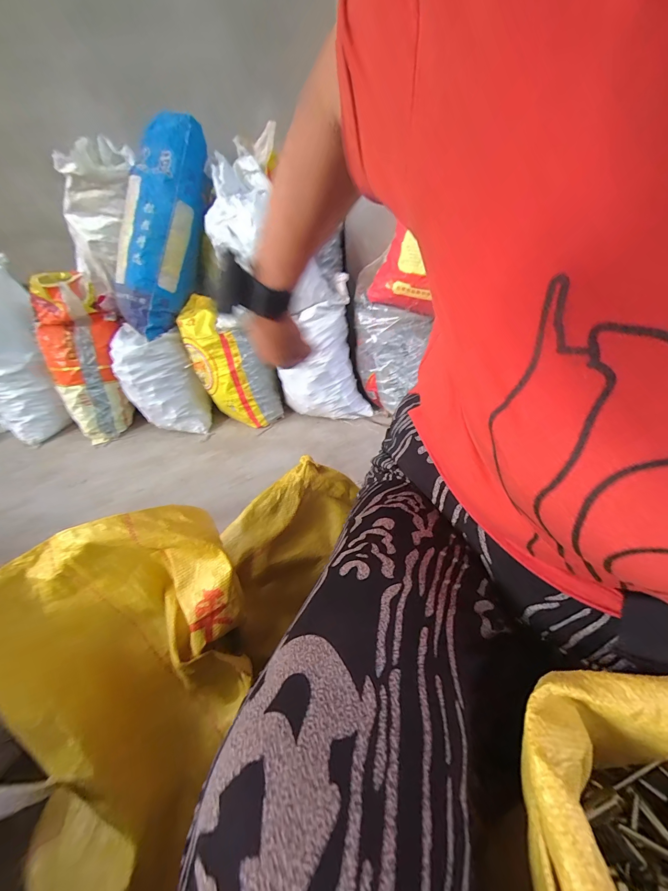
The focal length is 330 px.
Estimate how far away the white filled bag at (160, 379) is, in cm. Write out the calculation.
Edge pixels: (126, 323), (178, 432)
Physical span ≈ 42.4 cm
Span in the image = sqrt((178 - 126)^2 + (432 - 323)^2) = 121 px
Distance = focal length * physical span / span in the image = 330 * 42.4 / 121 = 115.6 cm
